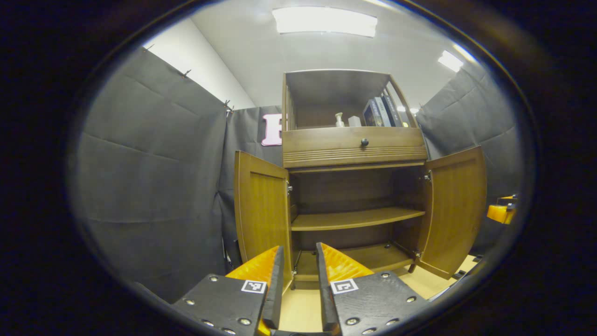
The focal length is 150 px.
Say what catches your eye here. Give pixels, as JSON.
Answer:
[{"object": "shoe cabinet", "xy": [354, 154]}]

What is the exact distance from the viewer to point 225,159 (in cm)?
75.3

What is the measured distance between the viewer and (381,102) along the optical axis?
14.46 inches

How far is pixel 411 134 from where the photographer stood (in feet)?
0.984
